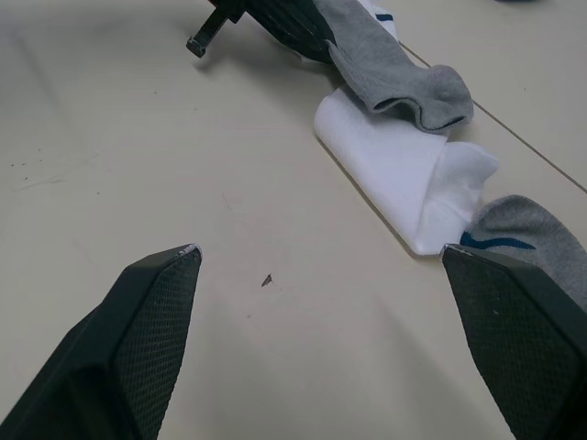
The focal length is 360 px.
In three-dimensional space, how far apart are the folded white cotton-like sock seen at <404, 179> and the point at <431, 373> in centimeters? I'd say 9.8 centimetres.
In three-dimensional space, how far apart are the point at <282, 95> and the point at <419, 391> in centimeters? I'd say 19.0 centimetres.
In three-dimensional space, how far apart are the point at <574, 272> and the point at <357, 379> in centimeters? I'd say 13.1 centimetres.
In three-dimensional space, how far apart are the point at <51, 245> and the point at <437, 97> in centimeters? I'd say 24.3 centimetres.
Find the depth of the point at <282, 95>. [centimeters] It's 24.1 centimetres away.
